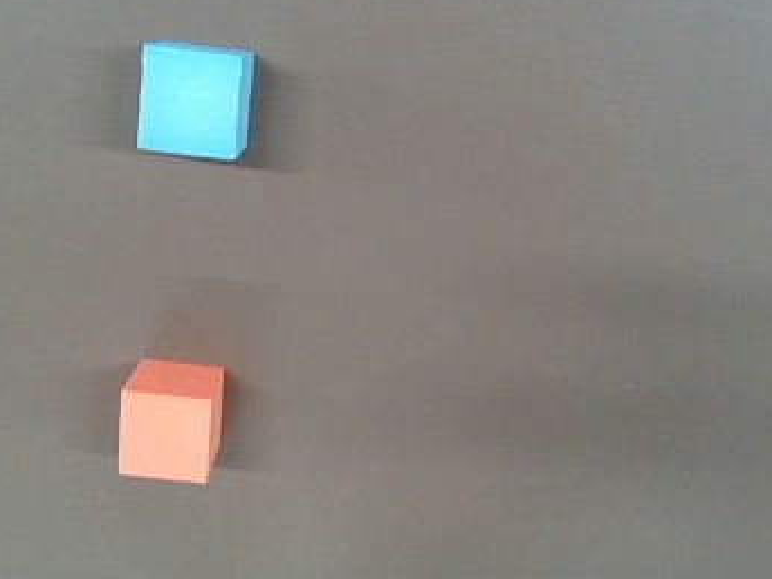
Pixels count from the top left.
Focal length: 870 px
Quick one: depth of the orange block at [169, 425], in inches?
22.7 inches.
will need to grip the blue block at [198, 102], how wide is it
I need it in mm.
67 millimeters.
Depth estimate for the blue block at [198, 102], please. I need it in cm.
51.6 centimeters.
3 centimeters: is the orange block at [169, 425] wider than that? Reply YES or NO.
YES.
